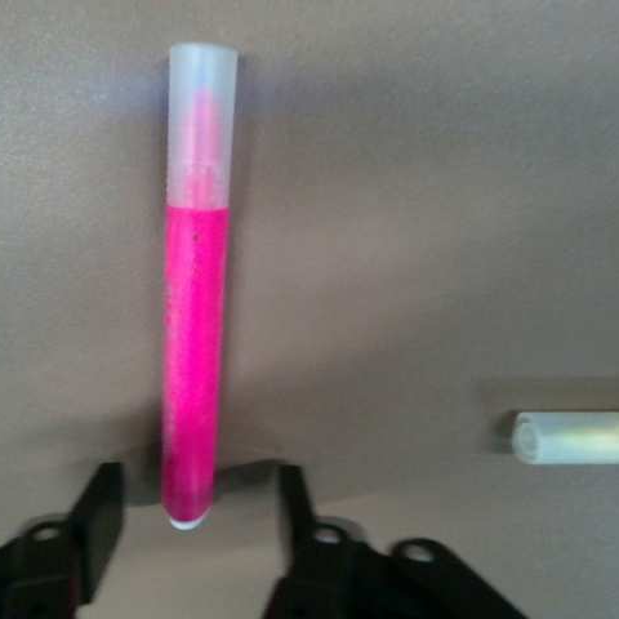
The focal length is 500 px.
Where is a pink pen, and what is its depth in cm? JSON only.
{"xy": [203, 70], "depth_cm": 10.9}
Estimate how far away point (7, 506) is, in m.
0.163
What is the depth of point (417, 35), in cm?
11.6
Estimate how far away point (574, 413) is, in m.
0.149
